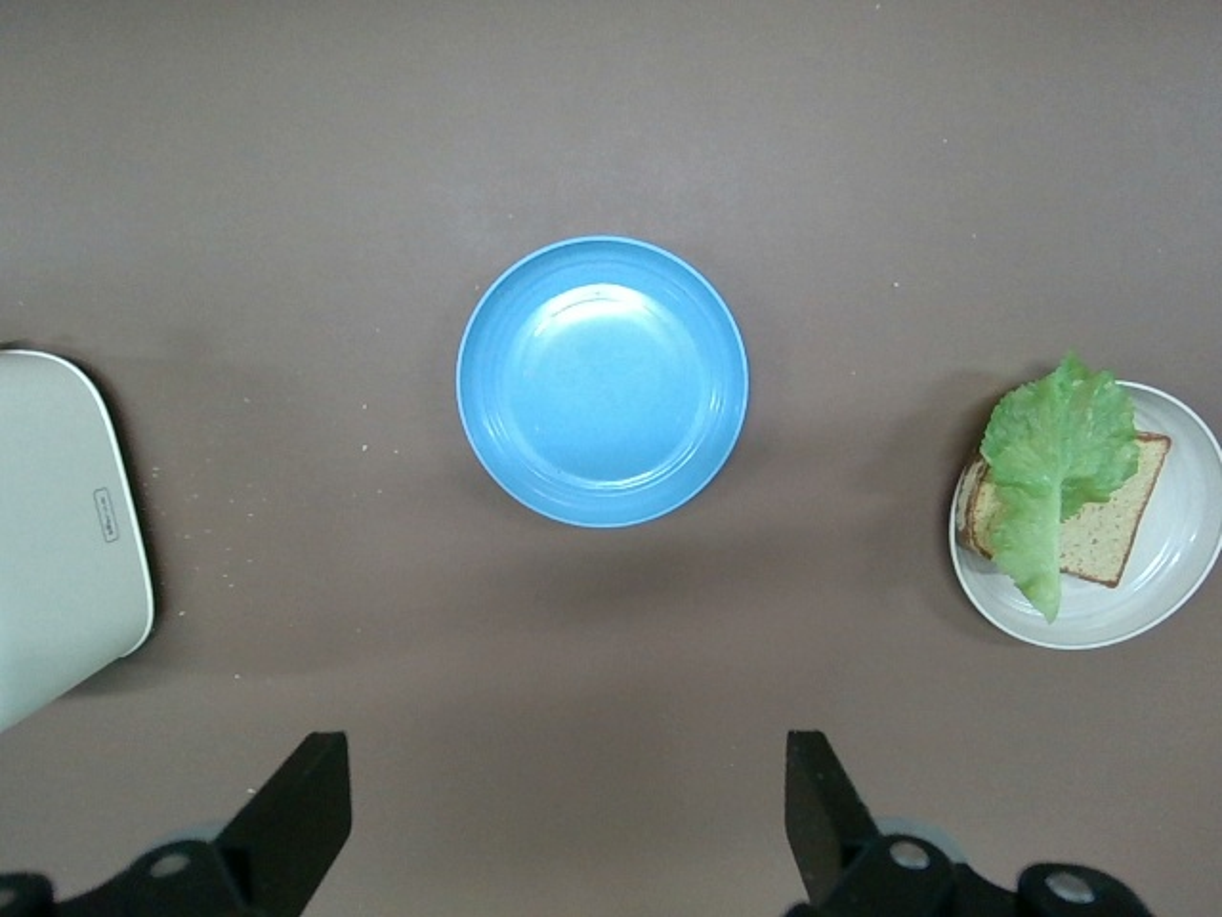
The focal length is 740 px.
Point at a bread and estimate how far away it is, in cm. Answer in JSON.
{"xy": [1096, 539], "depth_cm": 52.4}
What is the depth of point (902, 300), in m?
0.512
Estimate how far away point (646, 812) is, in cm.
59.4
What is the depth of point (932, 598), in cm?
55.6
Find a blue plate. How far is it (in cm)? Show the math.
Pixel: (600, 354)
Opposite edges: (499, 279), (704, 484)
Size in pixels = √((704 − 499)² + (484 − 279)²) = 290 px
Real size ≈ 19.7 cm
Depth = focal length × real size ÷ size in pixels = 740 × 19.7 ÷ 290 = 50.3 cm
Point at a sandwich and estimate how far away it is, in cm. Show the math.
Pixel: (1058, 482)
Opposite edges: (1015, 581), (1114, 376)
Size in pixels = √((1114 − 1015)² + (581 − 376)²) = 228 px
Real size ≈ 15.3 cm
Depth = focal length × real size ÷ size in pixels = 740 × 15.3 ÷ 228 = 49.7 cm
